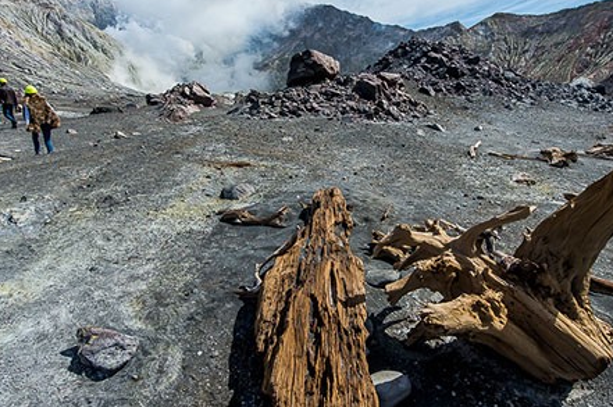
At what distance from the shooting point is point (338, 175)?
945 cm

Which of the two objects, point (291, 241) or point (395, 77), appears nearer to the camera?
point (291, 241)

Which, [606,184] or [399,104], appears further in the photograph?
[399,104]

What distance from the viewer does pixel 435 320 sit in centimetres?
301

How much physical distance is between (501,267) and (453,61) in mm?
25030

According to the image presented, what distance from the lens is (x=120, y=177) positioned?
29.0ft

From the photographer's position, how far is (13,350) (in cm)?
379

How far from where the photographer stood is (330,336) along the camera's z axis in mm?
3178

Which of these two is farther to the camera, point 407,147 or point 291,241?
point 407,147

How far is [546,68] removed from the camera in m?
70.2

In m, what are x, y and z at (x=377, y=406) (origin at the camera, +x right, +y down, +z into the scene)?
(0.50, 1.42, 2.78)

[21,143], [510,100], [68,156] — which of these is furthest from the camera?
[510,100]

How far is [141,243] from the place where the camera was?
19.4 ft

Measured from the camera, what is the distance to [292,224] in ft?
21.0

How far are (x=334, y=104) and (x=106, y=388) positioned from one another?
15080 millimetres

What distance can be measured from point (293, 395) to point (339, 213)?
10.3ft

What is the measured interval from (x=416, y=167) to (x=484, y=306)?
25.0 ft

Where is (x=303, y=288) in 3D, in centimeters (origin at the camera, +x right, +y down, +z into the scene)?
(-3, 80, 372)

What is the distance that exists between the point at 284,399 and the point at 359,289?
50.7 inches

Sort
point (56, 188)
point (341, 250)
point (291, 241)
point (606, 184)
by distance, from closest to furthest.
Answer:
1. point (606, 184)
2. point (341, 250)
3. point (291, 241)
4. point (56, 188)

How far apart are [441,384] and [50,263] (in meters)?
5.16

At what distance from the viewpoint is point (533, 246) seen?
3.58 meters

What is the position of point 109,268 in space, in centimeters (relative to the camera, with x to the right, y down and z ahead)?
(-265, 87, 522)
